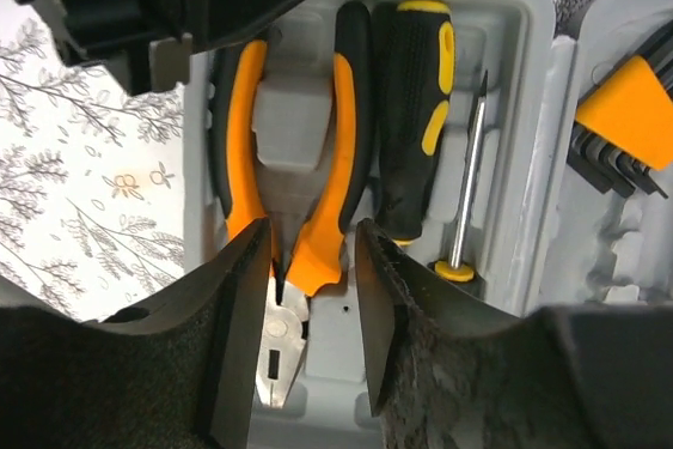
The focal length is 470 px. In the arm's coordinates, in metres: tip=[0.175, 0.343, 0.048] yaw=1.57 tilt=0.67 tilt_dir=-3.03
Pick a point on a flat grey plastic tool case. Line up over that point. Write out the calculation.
Flat grey plastic tool case: at (332, 352)
Going straight down, the gripper lands at: (317, 211)
Offset right in the image ≈ 0.005 m
Offset up in the image ≈ -0.061 m
Image right, in the arm's axes = (cos(yaw), sin(yaw)) = (cos(1.57), sin(1.57)) = (0.001, 1.000)
Image up, in the arm's axes = (-sin(yaw), cos(yaw)) = (-1.000, 0.001)
Move = offset right × image right + offset up × image up = 0.005 × (0.001, 1.000) + (-0.061) × (-1.000, 0.001) = (0.061, 0.005) m
Goal = tip + move = (0.175, 0.343) + (0.061, 0.005) = (0.236, 0.348) m
Length of the move = √(0.061² + 0.005²) = 0.061 m
Lined up before the move (within 0.02 m)? 0.061 ≥ 0.02, so no
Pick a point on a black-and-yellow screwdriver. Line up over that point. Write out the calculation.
Black-and-yellow screwdriver: at (411, 119)
Going straight down, the gripper lands at: (317, 211)
Offset right in the image ≈ 0.032 m
Offset up in the image ≈ 0.033 m
Image right, in the arm's axes = (cos(yaw), sin(yaw)) = (cos(1.57), sin(1.57)) = (0.001, 1.000)
Image up, in the arm's axes = (-sin(yaw), cos(yaw)) = (-1.000, 0.001)
Move = offset right × image right + offset up × image up = 0.032 × (0.001, 1.000) + 0.033 × (-1.000, 0.001) = (-0.033, 0.032) m
Goal = tip + move = (0.175, 0.343) + (-0.033, 0.032) = (0.142, 0.375) m
Length of the move = √((-0.033)² + 0.032²) = 0.046 m
Lined up before the move (within 0.02 m)? 0.046 ≥ 0.02, so no
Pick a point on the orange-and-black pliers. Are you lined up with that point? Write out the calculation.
Orange-and-black pliers: at (240, 137)
Going straight down, the gripper lands at: (317, 211)
Offset right in the image ≈ -0.027 m
Offset up in the image ≈ 0.026 m
Image right, in the arm's axes = (cos(yaw), sin(yaw)) = (cos(1.57), sin(1.57)) = (0.001, 1.000)
Image up, in the arm's axes = (-sin(yaw), cos(yaw)) = (-1.000, 0.001)
Move = offset right × image right + offset up × image up = -0.027 × (0.001, 1.000) + 0.026 × (-1.000, 0.001) = (-0.026, -0.027) m
Goal = tip + move = (0.175, 0.343) + (-0.026, -0.027) = (0.149, 0.316) m
Length of the move = √((-0.026)² + (-0.027)²) = 0.037 m
Lined up (within 0.02 m)? 0.037 ≥ 0.02, so no
